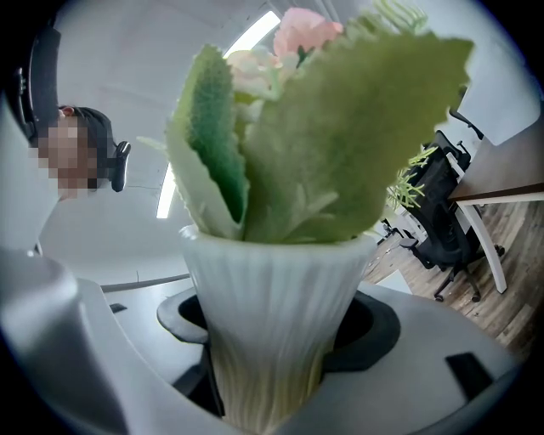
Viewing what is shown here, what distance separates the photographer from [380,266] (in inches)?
79.37

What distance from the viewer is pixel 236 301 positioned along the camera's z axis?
2.40 inches

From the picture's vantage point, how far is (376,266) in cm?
215.7
